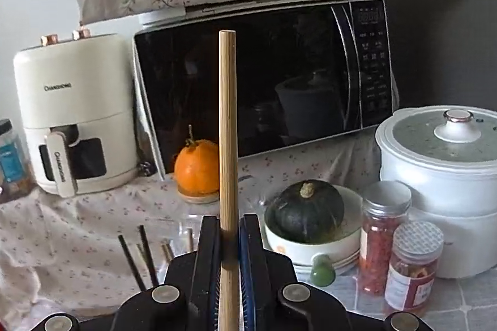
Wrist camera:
How wide does the squash seen at [306, 214] measure? Answer: ~10.5 cm
What depth does the camera see the squash seen at [306, 214] at? Answer: ~44.9 cm
